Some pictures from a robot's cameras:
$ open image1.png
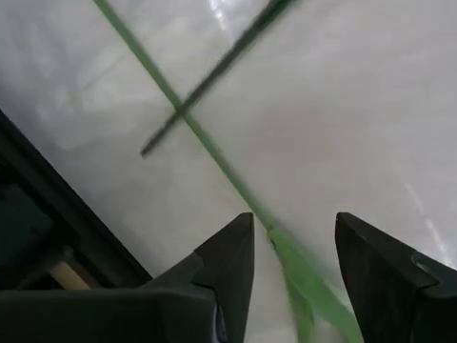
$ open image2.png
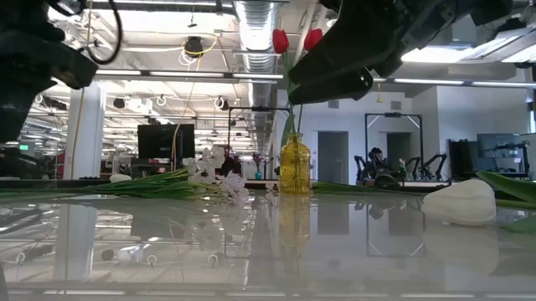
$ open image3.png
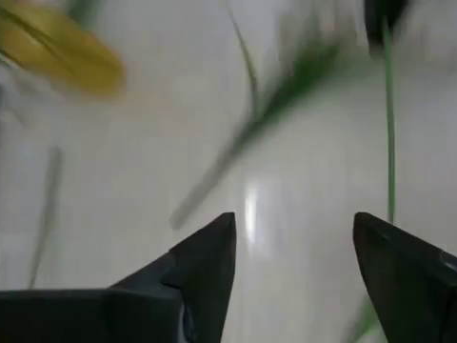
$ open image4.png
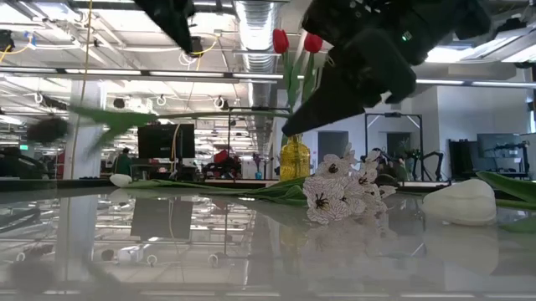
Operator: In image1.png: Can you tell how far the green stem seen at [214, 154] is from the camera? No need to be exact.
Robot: Maybe 7 inches.
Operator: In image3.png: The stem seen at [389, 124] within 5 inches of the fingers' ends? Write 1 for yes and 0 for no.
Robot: 0
